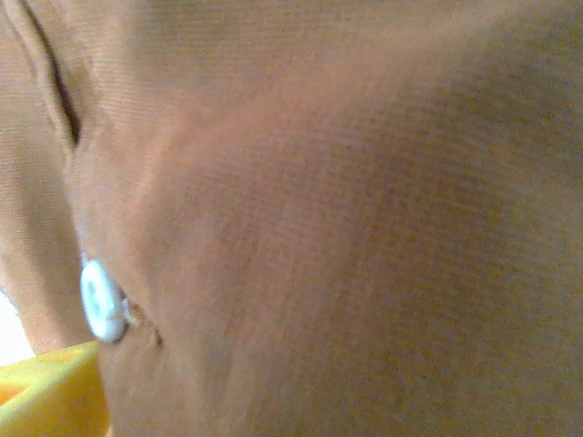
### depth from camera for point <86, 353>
8.2cm

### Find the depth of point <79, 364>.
7.9cm

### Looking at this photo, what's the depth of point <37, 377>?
7.0cm

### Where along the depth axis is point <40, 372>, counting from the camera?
7.2cm

